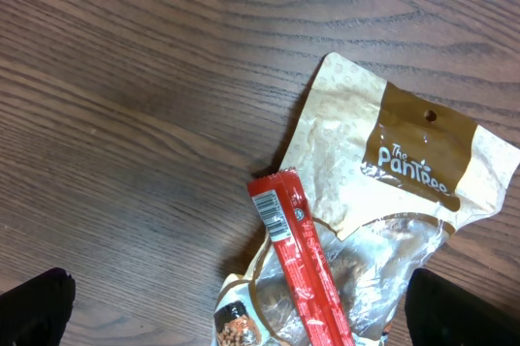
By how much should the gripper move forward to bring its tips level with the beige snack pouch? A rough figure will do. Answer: 0.10 meters
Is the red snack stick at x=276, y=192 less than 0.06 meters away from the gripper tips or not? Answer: no
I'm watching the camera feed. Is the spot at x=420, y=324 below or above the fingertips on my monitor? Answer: below
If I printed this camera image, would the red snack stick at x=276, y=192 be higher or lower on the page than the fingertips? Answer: higher
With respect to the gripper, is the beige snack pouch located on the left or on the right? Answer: right
